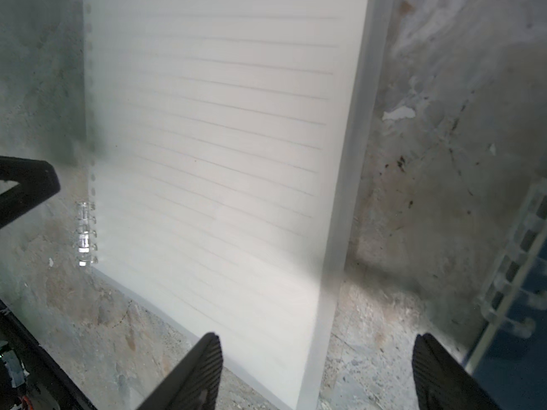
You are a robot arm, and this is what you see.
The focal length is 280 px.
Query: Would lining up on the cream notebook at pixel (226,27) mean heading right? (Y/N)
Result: N
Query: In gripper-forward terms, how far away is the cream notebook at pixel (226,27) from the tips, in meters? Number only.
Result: 0.084
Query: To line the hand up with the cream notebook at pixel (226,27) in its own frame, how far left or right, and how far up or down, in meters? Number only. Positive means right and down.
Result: -0.040, -0.092
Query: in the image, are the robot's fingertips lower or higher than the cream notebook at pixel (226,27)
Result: lower
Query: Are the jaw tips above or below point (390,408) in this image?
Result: above
